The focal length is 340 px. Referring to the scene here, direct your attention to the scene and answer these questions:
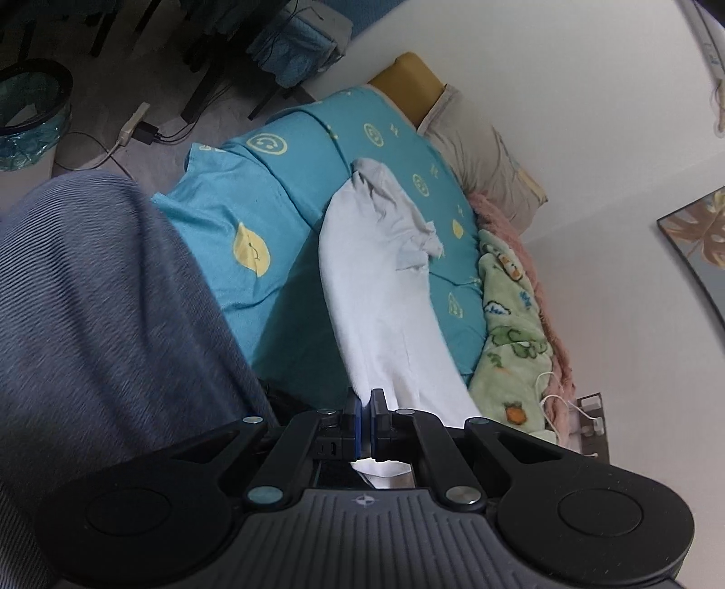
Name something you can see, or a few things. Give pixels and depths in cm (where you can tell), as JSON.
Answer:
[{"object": "green cartoon blanket", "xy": [512, 325], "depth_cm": 87.8}, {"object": "teal smiley-print bedsheet", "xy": [289, 180], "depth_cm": 48.6}, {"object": "white garment", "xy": [386, 289]}]

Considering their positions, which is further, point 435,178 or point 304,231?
point 435,178

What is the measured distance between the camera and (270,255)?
40.8cm

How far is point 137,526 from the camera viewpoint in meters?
0.042

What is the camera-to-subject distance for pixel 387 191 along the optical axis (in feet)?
1.925

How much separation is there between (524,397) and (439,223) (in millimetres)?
522

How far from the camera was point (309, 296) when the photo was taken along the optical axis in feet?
1.413

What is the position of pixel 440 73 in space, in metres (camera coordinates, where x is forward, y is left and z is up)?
(1.116, -0.311, 1.013)

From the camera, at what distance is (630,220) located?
1.151 metres

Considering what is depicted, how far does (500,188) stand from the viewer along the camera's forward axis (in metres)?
1.235

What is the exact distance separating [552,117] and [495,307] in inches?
37.98

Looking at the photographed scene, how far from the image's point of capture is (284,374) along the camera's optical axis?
35.9 centimetres

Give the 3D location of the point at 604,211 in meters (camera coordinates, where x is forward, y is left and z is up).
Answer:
(1.307, -1.181, 0.521)

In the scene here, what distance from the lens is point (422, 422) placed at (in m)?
0.099

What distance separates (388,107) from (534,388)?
3.191 ft

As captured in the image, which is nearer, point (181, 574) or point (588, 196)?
point (181, 574)
